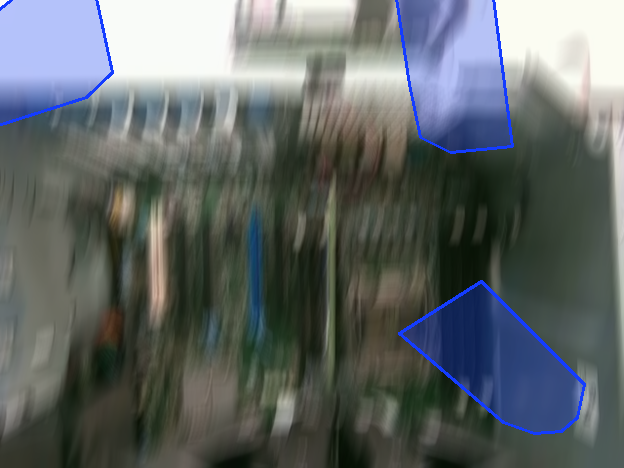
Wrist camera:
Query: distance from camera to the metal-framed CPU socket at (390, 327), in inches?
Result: 13.2 inches, roughly.
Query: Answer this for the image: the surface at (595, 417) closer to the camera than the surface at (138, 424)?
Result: Yes.
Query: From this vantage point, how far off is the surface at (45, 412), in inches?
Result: It's about 8.5 inches away.
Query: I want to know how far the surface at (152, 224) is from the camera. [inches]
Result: Approximately 12.4 inches.
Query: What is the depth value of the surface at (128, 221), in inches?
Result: Around 12.5 inches.
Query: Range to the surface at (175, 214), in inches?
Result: Roughly 12.9 inches.
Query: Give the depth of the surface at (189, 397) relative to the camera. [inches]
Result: About 12.5 inches.
